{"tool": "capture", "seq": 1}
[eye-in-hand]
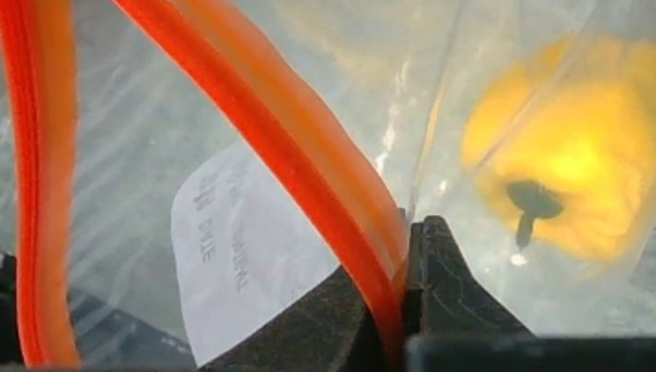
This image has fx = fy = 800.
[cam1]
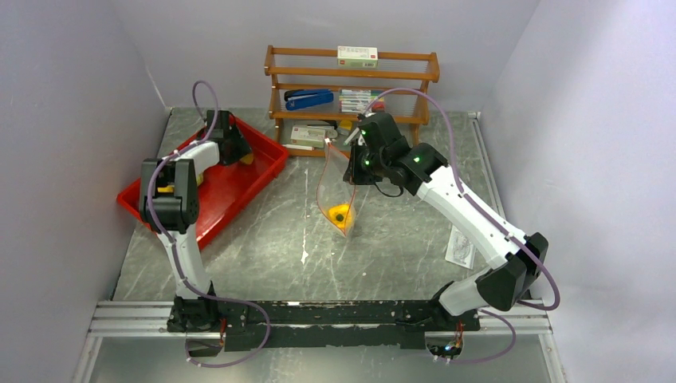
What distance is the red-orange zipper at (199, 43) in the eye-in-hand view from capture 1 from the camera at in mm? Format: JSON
{"value_mm": 110}
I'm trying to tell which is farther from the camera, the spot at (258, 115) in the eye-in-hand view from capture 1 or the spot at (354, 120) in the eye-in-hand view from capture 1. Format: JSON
{"value": "spot at (354, 120) in the eye-in-hand view from capture 1"}
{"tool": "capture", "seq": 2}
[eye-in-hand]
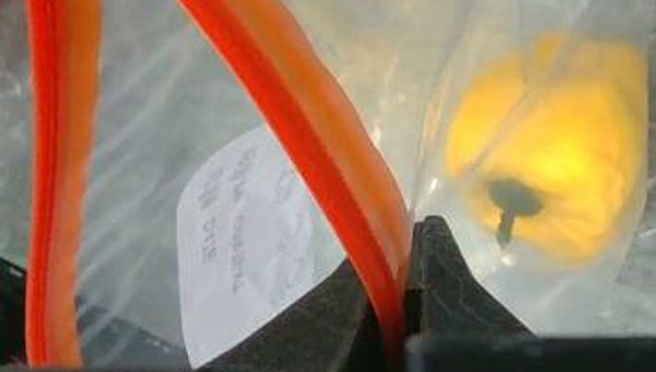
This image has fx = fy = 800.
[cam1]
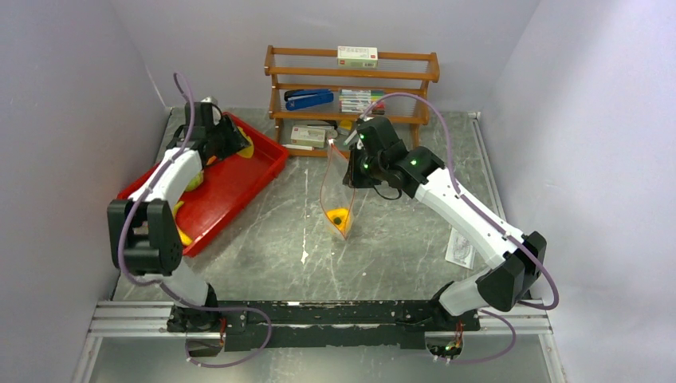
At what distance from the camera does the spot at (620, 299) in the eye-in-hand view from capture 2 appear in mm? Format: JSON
{"value_mm": 361}
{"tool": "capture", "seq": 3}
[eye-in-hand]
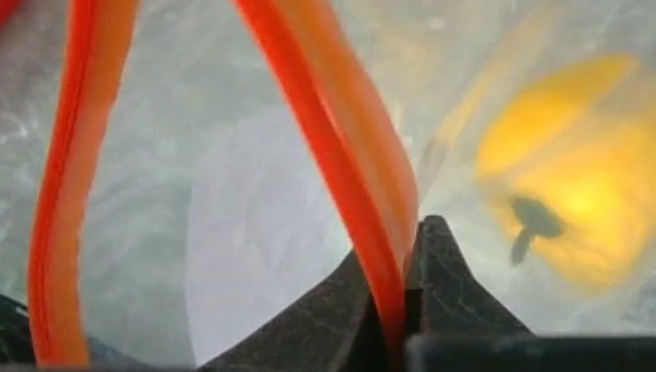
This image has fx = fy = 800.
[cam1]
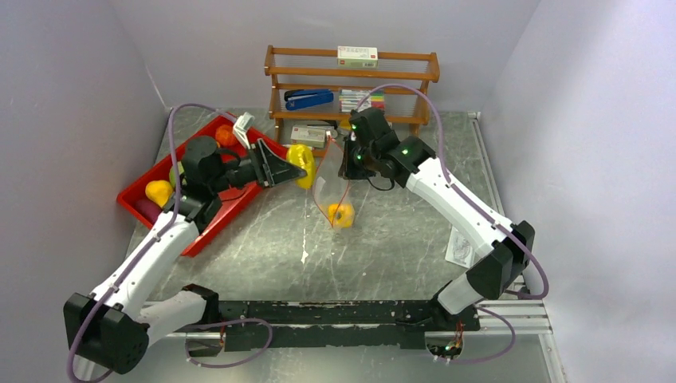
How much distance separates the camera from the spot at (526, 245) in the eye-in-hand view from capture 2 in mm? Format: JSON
{"value_mm": 371}
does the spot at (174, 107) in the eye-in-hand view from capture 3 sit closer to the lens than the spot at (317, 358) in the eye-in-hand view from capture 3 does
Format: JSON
{"value": false}
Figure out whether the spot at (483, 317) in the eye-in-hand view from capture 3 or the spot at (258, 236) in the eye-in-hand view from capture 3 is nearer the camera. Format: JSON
{"value": "spot at (483, 317) in the eye-in-hand view from capture 3"}
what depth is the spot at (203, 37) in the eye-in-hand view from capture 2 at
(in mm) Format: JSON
{"value_mm": 444}
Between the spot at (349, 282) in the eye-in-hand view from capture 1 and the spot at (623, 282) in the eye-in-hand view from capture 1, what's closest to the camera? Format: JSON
{"value": "spot at (349, 282) in the eye-in-hand view from capture 1"}
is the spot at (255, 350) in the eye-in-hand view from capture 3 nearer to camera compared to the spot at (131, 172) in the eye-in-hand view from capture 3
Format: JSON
{"value": true}
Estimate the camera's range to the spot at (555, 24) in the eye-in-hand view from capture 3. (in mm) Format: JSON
{"value_mm": 352}
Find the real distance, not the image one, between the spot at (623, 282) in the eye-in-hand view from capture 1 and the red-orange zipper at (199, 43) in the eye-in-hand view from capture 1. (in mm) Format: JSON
{"value_mm": 313}
